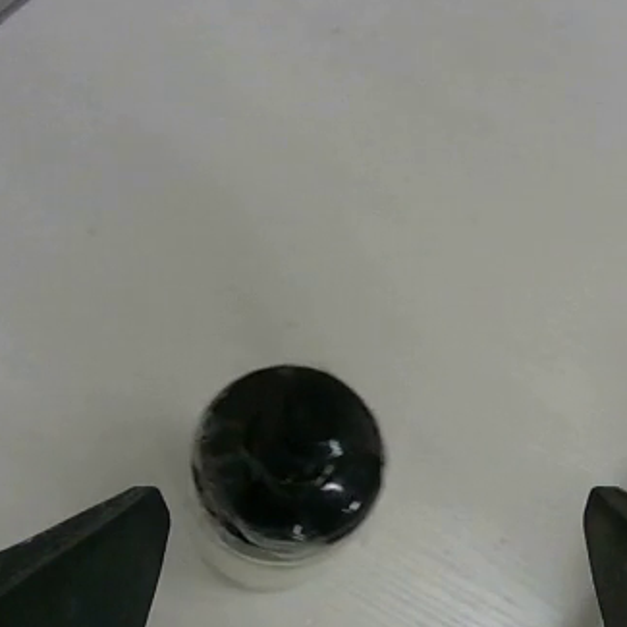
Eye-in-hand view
gripper tip distance to the black-capped bottle: 6.3 centimetres
